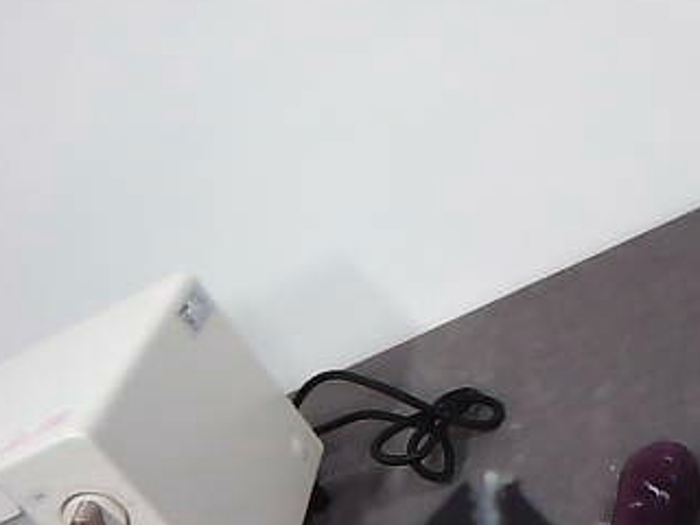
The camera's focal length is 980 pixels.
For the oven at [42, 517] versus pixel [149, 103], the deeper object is pixel [149, 103].
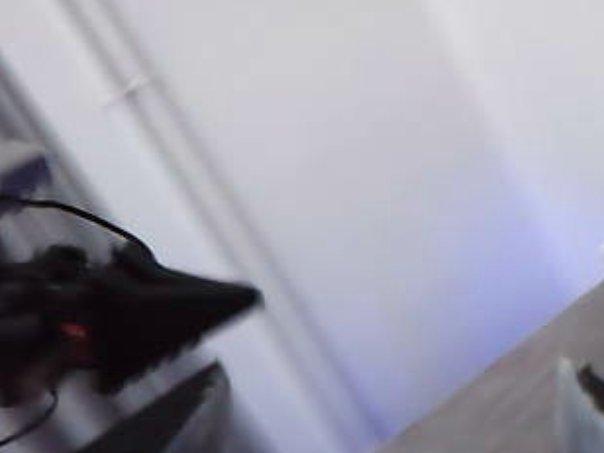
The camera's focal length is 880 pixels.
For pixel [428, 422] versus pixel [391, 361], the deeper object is pixel [391, 361].
